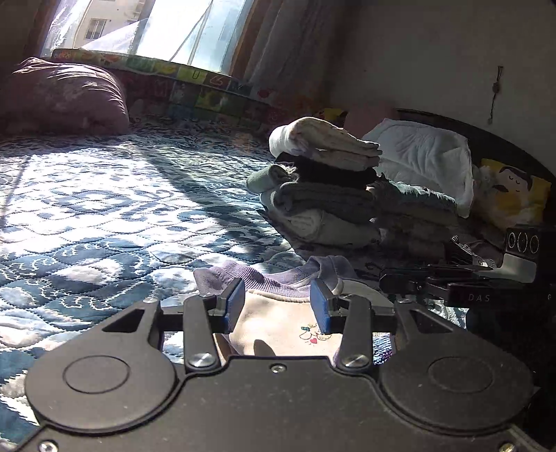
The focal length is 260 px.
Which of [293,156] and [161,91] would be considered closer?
[293,156]

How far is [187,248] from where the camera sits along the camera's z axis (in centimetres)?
31.9

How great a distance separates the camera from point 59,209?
0.293 meters

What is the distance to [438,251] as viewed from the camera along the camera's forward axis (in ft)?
1.864

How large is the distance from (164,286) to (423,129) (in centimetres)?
118.4

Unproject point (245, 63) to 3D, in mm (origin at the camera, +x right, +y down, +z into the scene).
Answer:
(-226, -1095, 1514)

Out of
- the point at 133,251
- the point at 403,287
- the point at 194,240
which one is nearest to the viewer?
the point at 403,287

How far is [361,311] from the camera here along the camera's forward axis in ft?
0.291

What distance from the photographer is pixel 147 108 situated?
4.341 feet

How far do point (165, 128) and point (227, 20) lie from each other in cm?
87.7

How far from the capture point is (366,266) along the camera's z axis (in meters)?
0.437

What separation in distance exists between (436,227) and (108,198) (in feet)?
2.356

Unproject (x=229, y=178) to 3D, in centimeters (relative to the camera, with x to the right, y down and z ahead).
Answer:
(-13.8, -12.7, 70.9)

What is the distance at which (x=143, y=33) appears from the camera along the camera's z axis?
1074 millimetres

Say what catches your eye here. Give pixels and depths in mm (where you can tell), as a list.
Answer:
- white pillow [423, 162]: 919 mm
- shirt [288, 323]
- purple pillow [62, 97]
- window [149, 27]
- quilt [103, 208]: 343 mm

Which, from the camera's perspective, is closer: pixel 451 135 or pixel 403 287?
pixel 403 287

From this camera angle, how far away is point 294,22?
1.412 meters

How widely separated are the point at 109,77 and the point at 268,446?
1.356m
